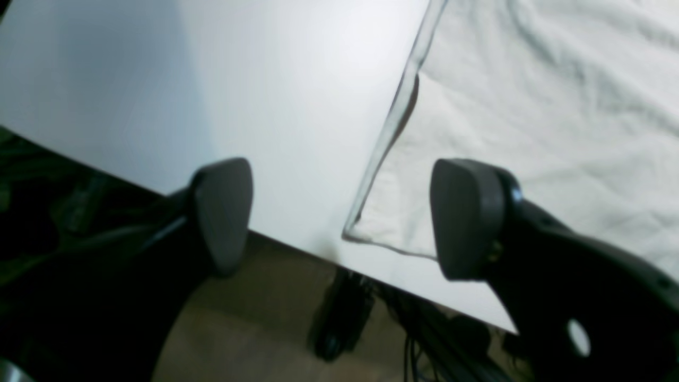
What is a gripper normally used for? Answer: It is used for grasping and holding objects.
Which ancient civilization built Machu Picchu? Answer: The Inca
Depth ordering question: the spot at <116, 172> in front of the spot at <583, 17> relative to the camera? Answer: Yes.
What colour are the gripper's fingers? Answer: Black
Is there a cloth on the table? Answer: Yes, there is.
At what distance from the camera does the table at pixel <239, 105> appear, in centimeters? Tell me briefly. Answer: The camera is 17.5 centimeters from the table at pixel <239, 105>.
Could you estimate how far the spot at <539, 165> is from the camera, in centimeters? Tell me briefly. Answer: Maybe 21.9 centimeters.
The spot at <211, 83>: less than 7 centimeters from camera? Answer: No.
